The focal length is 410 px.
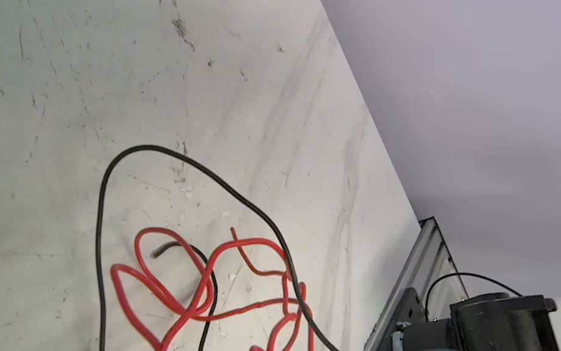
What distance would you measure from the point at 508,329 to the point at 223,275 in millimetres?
268

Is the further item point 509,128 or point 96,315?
point 509,128

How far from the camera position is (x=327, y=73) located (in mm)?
575

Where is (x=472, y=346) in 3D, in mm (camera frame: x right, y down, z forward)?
(180, 151, 383)

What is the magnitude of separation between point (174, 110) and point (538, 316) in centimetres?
36.3

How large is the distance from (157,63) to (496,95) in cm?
51.7

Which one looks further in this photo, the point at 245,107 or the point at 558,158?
the point at 558,158

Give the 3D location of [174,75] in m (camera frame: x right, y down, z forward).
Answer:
(-0.084, -0.072, 0.330)

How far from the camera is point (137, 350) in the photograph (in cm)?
22.3

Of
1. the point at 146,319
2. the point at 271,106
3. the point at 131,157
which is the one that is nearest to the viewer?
the point at 146,319

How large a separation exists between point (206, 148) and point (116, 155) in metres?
0.082

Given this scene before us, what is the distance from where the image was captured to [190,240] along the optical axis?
0.282m

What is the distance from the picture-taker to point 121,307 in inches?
8.83

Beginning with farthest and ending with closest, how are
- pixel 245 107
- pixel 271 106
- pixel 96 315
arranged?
pixel 271 106 → pixel 245 107 → pixel 96 315

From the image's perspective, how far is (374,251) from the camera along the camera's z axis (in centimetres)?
50.1

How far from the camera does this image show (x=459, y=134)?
666 mm

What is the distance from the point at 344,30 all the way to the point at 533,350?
515mm

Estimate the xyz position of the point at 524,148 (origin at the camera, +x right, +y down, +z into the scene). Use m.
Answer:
(0.362, -0.035, 0.631)

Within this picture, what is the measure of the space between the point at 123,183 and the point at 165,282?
2.51 inches

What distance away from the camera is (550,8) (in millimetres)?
577

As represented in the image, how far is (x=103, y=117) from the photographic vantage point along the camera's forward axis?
0.262 m

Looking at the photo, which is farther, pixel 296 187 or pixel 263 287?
pixel 296 187

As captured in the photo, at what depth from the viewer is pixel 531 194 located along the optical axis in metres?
0.642
